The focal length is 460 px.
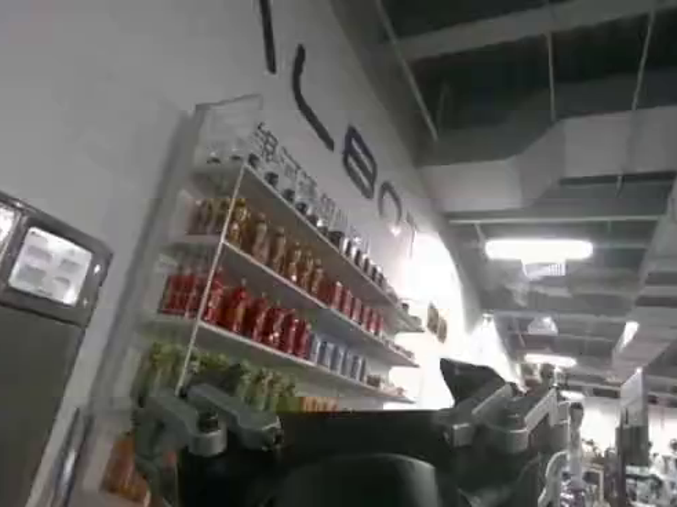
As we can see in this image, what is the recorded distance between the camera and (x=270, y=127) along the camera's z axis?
8.773 ft

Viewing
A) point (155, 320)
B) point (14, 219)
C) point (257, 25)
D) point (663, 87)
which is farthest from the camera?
point (663, 87)

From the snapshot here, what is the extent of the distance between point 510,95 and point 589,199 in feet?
5.689

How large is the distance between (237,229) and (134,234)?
415mm

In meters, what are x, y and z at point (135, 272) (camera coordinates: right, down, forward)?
(-0.818, 0.075, 1.809)

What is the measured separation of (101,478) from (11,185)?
1.072 metres

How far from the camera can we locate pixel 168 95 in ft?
6.548

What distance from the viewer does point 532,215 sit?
5.913 meters

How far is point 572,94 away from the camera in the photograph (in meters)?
4.543

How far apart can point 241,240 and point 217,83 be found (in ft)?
2.970

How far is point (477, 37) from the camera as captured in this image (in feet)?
12.800

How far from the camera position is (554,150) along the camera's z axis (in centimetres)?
494.0

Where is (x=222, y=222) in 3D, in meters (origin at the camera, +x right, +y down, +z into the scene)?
(-0.460, -0.122, 1.800)

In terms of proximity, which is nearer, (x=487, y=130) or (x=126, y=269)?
(x=126, y=269)

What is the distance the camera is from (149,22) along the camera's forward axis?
1915mm

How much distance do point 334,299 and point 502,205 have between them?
361.7cm

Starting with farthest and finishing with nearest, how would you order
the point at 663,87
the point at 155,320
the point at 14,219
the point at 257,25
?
the point at 663,87
the point at 257,25
the point at 155,320
the point at 14,219

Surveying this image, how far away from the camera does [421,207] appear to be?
5.316 metres

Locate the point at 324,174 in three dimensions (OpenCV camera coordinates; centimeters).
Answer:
(-10.0, -56.0, 325.3)

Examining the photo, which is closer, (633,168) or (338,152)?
(338,152)

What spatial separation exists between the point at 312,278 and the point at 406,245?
2.488m

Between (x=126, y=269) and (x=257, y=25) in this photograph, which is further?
(x=257, y=25)

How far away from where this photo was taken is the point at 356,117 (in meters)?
3.776
